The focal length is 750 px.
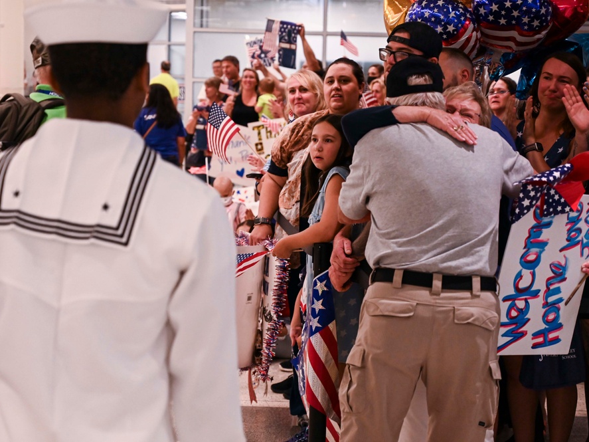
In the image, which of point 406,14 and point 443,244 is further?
point 406,14

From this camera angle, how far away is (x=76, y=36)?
122cm

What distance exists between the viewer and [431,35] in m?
2.85

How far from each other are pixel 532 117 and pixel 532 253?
2.72 feet

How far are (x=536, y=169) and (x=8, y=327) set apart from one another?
2.33 metres

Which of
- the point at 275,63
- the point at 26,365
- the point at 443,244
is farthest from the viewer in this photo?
the point at 275,63

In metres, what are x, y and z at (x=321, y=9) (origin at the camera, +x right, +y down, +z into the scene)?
(0.42, -3.36, 11.88)

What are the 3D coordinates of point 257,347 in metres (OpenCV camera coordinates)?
(-0.16, 0.56, 3.29)

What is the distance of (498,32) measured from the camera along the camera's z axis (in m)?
3.43

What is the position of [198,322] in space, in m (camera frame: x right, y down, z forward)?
(-0.16, 0.17, 1.24)

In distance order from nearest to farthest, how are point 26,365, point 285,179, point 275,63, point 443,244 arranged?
point 26,365, point 443,244, point 285,179, point 275,63

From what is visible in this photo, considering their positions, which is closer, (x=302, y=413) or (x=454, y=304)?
(x=454, y=304)

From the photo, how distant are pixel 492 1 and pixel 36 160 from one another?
2622mm

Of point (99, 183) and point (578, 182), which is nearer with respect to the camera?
point (99, 183)

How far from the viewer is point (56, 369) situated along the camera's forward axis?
1.23m

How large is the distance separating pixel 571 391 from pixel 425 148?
1.53 m

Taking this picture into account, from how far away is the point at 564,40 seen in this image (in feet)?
11.8

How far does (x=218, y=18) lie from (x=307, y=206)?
937cm

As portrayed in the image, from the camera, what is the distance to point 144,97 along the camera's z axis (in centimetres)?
135

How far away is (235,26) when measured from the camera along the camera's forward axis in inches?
474

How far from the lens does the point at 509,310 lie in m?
2.82

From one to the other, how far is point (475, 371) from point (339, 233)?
0.75 metres

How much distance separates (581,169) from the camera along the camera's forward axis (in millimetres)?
2758
